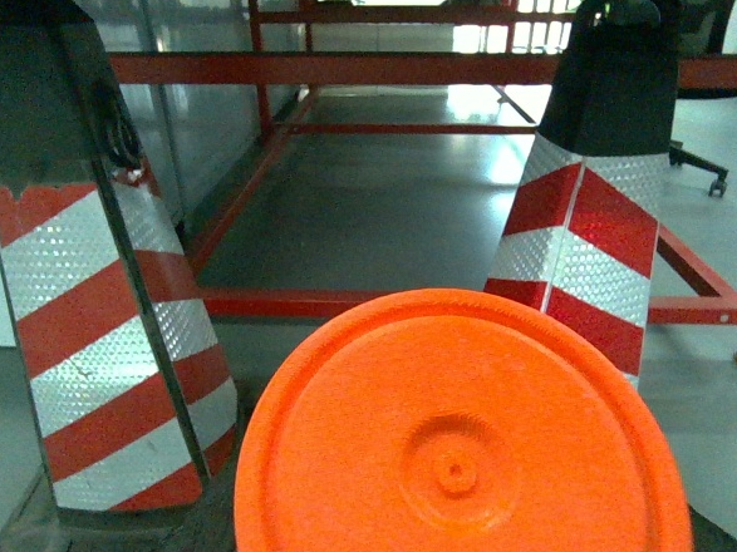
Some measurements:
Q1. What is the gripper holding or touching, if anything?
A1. It seems to be holding a round orange lid-like object between its two fingers.

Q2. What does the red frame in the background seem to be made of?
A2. Painted metal

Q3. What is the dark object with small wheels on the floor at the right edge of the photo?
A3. The base of a wheeled chair

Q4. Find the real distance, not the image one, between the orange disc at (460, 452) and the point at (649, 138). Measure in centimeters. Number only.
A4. 54.2

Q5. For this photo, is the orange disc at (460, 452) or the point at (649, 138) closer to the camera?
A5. orange disc at (460, 452)

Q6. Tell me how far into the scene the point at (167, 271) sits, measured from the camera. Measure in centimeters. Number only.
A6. 57.2

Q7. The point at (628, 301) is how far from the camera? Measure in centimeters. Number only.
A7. 57.3

